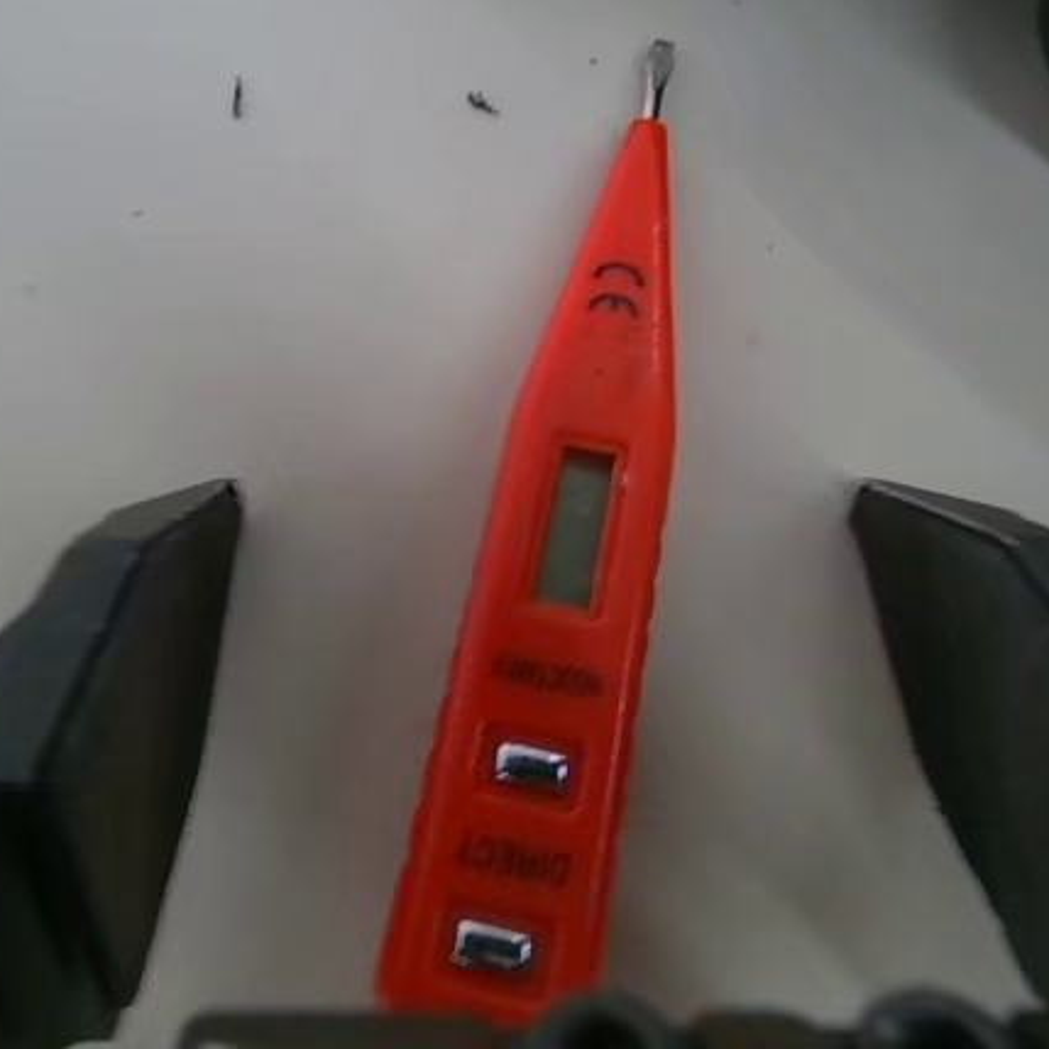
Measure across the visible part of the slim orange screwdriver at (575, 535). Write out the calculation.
Physical span: about 1.6 cm
Endpoints: (486, 514), (657, 555)
Span in pixels = sqrt((657 - 486)^2 + (555 - 514)^2) = 176 px
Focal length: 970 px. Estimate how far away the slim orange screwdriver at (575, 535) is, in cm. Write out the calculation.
Depth = focal length * physical span / span in pixels = 970 * 1.6 / 176 = 8.8 cm
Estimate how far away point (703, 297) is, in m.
0.107
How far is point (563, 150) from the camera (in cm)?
11.7
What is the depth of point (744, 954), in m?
0.085
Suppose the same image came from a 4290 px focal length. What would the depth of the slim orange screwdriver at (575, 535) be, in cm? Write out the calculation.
Depth = focal length * physical span / span in pixels = 4290 * 1.6 / 176 = 39.0 cm
